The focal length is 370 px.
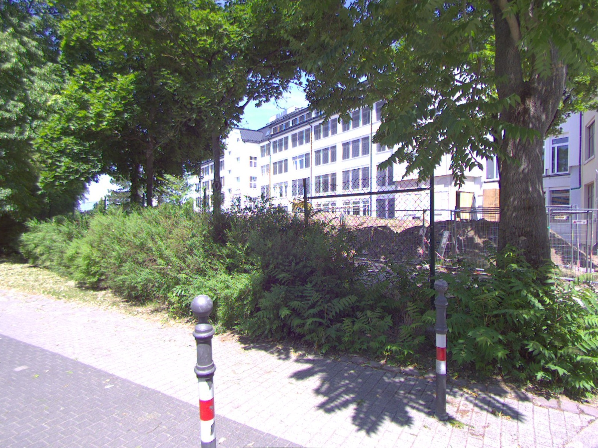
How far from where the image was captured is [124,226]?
22.1 feet

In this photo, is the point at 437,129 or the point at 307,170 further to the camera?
the point at 307,170

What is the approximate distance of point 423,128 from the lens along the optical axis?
11.6ft

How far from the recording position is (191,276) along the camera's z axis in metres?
5.37

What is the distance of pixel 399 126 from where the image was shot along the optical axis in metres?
3.44

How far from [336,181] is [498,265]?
4972 centimetres

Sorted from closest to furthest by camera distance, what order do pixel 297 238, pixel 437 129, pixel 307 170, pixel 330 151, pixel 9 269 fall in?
pixel 437 129, pixel 297 238, pixel 9 269, pixel 330 151, pixel 307 170

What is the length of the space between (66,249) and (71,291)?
94cm

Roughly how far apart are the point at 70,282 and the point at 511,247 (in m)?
8.70

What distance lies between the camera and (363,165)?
1947 inches

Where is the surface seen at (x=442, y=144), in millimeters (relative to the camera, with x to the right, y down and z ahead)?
(1497, -802, 3939)

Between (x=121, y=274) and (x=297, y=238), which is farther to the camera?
(x=121, y=274)

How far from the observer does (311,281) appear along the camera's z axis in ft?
16.0

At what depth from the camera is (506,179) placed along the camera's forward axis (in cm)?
444

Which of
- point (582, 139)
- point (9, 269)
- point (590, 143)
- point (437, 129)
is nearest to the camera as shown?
point (437, 129)

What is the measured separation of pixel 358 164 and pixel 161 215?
44.8 metres

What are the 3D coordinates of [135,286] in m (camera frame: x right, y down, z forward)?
(-2.83, 1.04, 6.20)

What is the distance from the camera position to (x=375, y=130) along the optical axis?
3229 mm

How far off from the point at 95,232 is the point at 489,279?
6594 mm

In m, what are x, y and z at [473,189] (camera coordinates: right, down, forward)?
(17.04, -3.26, 36.97)

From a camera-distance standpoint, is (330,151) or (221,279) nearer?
(221,279)

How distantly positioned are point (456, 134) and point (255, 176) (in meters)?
71.3

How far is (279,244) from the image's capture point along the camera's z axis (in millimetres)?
5144
